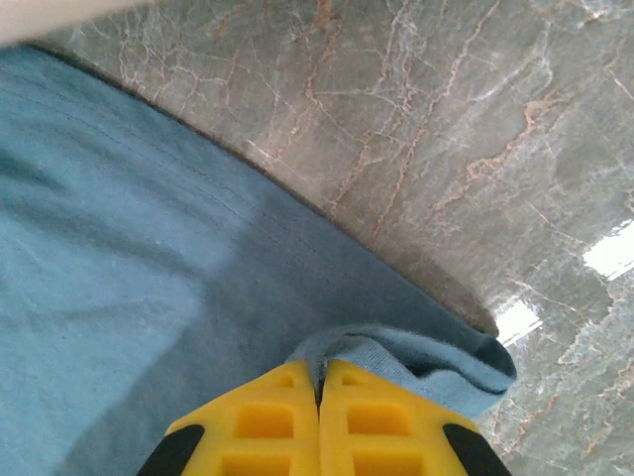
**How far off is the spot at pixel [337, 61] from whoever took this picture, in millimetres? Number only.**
121

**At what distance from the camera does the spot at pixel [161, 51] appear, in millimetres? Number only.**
130

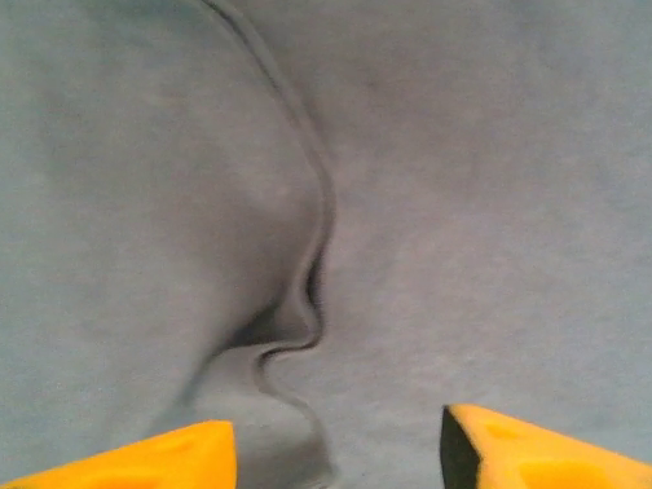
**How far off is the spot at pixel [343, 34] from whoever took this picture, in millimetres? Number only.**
125

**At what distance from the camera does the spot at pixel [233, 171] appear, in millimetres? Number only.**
132

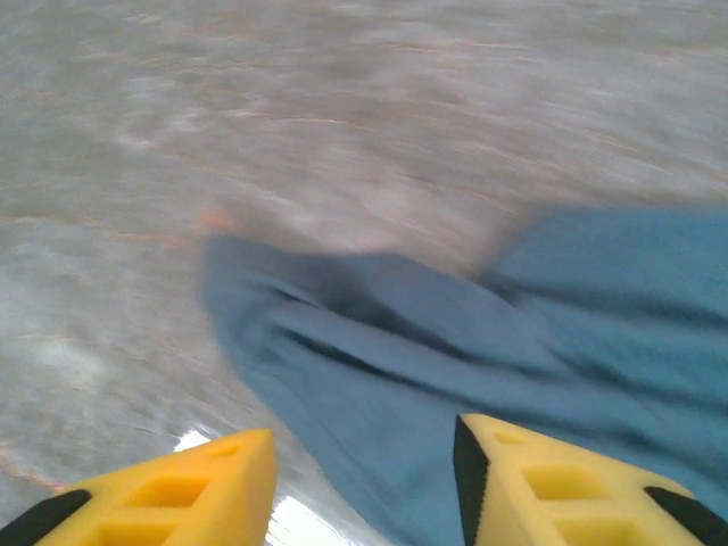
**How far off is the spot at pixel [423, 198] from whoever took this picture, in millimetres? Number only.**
214

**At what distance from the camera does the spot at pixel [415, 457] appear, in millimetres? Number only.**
201

